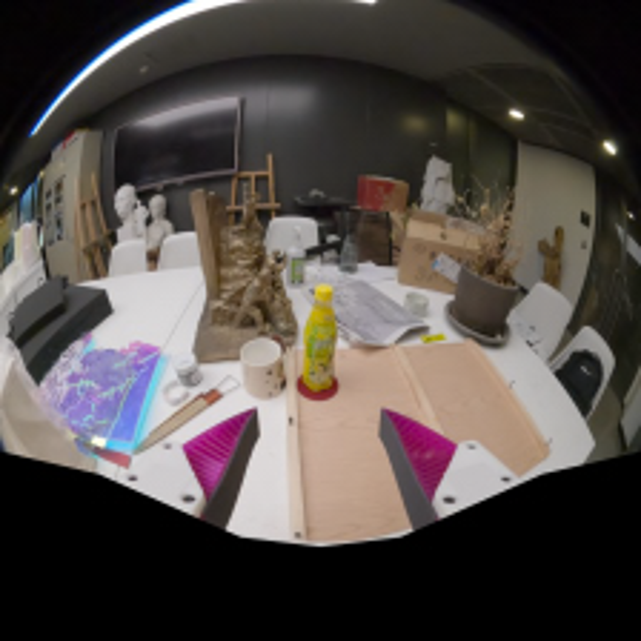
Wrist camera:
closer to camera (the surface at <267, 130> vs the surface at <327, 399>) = surface at <327, 399>
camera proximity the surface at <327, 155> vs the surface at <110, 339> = surface at <110, 339>
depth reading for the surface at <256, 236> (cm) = 73.1
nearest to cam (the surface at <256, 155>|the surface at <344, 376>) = surface at <344, 376>
